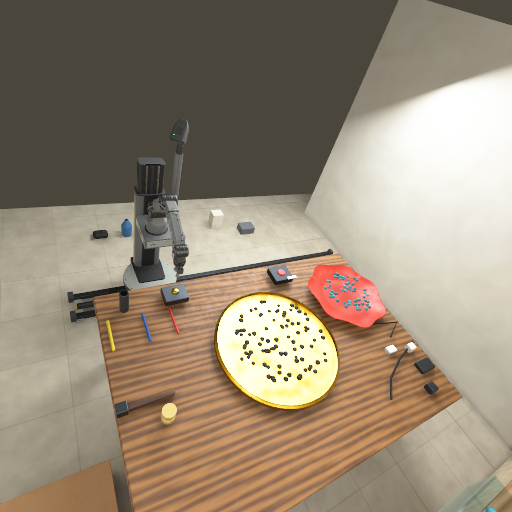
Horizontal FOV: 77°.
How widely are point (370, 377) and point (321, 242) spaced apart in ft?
7.866

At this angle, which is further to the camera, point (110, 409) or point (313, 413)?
point (110, 409)

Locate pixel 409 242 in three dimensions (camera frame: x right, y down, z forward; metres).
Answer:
(1.564, -0.138, 3.263)

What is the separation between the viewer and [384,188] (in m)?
3.431

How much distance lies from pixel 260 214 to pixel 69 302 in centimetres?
249.9

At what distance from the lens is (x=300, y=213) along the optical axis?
4.596 metres

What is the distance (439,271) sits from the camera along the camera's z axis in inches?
119.48

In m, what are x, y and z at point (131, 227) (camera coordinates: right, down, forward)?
(-1.286, -0.294, 3.307)

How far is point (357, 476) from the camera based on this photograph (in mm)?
2247

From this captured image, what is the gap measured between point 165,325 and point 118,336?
25.9cm

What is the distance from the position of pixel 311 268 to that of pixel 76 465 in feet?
6.658

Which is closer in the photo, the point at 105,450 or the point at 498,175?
the point at 105,450

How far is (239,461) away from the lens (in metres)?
1.481

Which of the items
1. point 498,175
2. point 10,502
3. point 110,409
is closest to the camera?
point 10,502

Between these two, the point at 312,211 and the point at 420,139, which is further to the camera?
the point at 312,211

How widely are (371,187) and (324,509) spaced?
9.701 feet

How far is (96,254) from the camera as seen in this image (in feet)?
10.083

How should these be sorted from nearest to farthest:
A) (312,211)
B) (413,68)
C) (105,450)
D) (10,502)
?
1. (10,502)
2. (105,450)
3. (413,68)
4. (312,211)

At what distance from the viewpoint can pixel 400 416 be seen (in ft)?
6.116

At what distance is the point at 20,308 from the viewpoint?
2488 millimetres

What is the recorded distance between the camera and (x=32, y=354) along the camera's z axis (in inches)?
89.27

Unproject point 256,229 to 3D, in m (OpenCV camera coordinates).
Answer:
(0.006, -0.334, 4.039)

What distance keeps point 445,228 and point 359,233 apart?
1.012m
